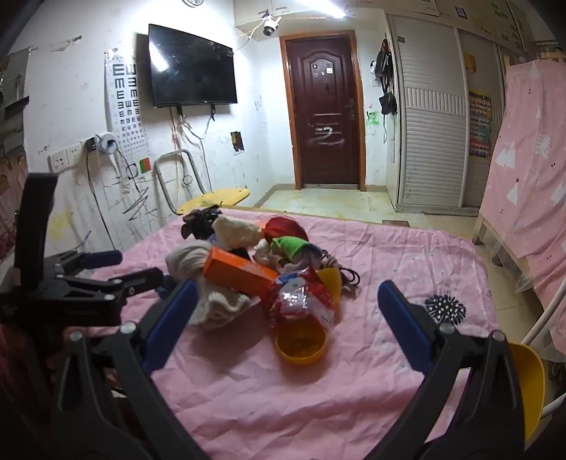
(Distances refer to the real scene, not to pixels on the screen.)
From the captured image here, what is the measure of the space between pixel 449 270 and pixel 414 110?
6.372 ft

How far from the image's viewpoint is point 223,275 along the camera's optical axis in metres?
0.186

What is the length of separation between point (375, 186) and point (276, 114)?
1.537m

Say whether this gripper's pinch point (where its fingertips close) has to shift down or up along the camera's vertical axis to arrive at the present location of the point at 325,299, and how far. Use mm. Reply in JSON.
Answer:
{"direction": "down", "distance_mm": 29}

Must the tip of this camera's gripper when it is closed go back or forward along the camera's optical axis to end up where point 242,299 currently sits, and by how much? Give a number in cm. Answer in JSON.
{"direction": "forward", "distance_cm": 5.2}

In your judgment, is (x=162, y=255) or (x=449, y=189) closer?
(x=162, y=255)

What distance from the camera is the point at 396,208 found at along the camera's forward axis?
2.018 metres

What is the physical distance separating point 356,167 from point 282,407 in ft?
8.992

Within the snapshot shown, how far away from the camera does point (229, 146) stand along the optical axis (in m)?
1.797

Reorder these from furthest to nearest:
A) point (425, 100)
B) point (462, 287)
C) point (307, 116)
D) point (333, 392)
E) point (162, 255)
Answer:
point (307, 116), point (425, 100), point (162, 255), point (462, 287), point (333, 392)

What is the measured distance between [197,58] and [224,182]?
1043 mm

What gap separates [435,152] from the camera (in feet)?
5.358

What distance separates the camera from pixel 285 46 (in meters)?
2.021

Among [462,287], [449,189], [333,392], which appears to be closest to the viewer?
[333,392]

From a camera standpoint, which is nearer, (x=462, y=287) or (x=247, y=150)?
(x=462, y=287)

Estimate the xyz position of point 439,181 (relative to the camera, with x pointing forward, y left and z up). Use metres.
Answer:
(1.745, -1.511, 0.413)

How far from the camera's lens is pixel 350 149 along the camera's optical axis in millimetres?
2501

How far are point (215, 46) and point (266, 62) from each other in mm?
1168

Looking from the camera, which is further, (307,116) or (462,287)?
(307,116)

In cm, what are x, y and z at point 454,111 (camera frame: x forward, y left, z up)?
(137.9, -157.5, 105.2)

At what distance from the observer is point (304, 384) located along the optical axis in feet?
0.444

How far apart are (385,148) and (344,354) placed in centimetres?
262.6

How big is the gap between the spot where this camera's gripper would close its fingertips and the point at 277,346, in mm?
67

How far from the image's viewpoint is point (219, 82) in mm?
1384

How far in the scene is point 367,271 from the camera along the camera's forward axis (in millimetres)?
251

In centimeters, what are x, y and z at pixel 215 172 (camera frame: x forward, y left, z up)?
(162.8, 55.9, 40.2)

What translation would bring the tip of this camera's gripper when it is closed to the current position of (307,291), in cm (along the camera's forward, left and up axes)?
(4.8, -1.7, -2.1)
